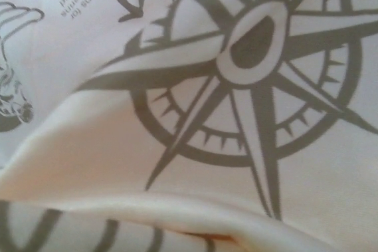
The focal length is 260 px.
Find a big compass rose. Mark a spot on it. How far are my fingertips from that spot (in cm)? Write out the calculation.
Where the fingertips would meet: pixel (169, 230), depth ≈ 9.3 cm
Big compass rose: pixel (254, 38), depth ≈ 8.6 cm
Forward = object depth − fingertip depth = 8.6 − 9.3 = -0.7 cm
Right of the fingertips ≈ 2.8 cm
Down from the fingertips ≈ -6.6 cm
Total distance = √(forward² + right² + down²) = √((-0.7)² + 2.8² + (-6.6)²) = 7.2 cm
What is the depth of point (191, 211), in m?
0.067
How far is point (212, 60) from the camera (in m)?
0.088
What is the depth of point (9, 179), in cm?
7.5
